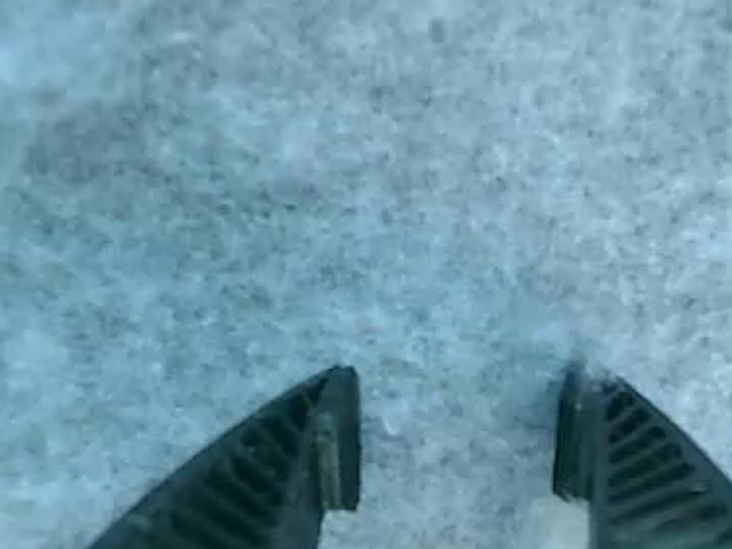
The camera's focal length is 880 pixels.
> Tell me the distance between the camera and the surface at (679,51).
It's roughly 10.8 centimetres from the lens.
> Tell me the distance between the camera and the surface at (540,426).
It's roughly 12.1 centimetres from the lens.
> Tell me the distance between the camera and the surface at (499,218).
It's roughly 11.4 centimetres from the lens.
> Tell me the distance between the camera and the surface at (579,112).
It's roughly 11.0 centimetres from the lens.
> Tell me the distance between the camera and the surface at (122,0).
It's roughly 10.8 centimetres from the lens.
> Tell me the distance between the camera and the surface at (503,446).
It's roughly 12.2 centimetres from the lens.
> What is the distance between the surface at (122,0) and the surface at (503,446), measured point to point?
7.6 centimetres
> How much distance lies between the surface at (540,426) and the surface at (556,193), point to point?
Looks like 3.3 centimetres.
